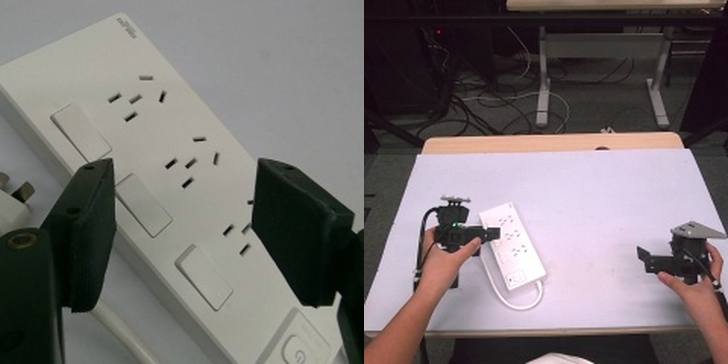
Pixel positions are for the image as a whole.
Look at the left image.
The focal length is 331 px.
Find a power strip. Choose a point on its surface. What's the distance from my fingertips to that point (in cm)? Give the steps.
Where the fingertips would meet: at (190, 204), depth ~ 11.4 cm
Power strip: at (175, 175), depth ~ 16.5 cm
Forward = object depth - fingertip depth = 16.5 - 11.4 = 5.1 cm
Right of the fingertips ~ -0.3 cm
Down from the fingertips ~ -1.1 cm
Straight-line distance = sqrt(forward**2 + right**2 + down**2) = sqrt(5.1**2 + (-0.3)**2 + (-1.1)**2) = 5.2 cm
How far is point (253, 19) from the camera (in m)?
0.259
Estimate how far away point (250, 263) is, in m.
0.163
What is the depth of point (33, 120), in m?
0.149
